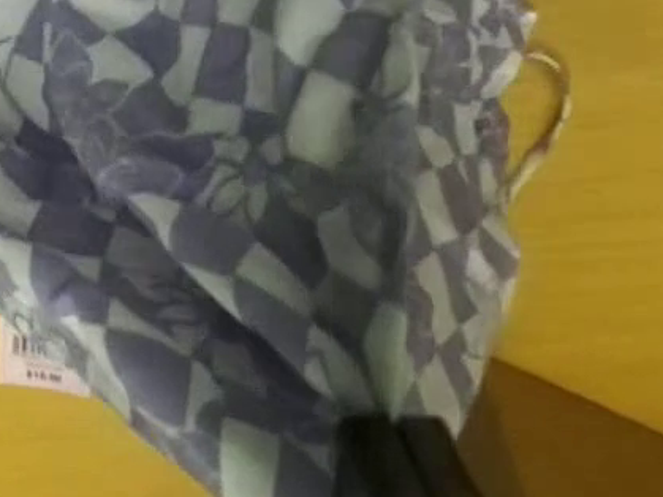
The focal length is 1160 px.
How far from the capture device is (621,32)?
0.41 m

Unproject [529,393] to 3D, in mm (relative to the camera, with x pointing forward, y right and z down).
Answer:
(449, 74, 56)

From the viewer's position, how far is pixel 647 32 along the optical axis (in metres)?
0.41

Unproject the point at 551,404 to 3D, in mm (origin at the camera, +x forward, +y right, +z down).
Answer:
(451, 83, 60)

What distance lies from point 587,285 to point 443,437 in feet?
1.01

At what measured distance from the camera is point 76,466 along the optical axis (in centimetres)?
47.8

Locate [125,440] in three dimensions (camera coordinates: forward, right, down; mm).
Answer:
(474, -86, 80)

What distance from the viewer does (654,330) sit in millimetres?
466

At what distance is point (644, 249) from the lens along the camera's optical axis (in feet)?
1.47

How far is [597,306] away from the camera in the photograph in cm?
45.9

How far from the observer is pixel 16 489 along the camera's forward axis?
1.579 ft

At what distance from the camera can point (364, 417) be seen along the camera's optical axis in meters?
0.17

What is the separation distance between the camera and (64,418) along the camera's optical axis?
1.531ft

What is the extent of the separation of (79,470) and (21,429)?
3.2 centimetres
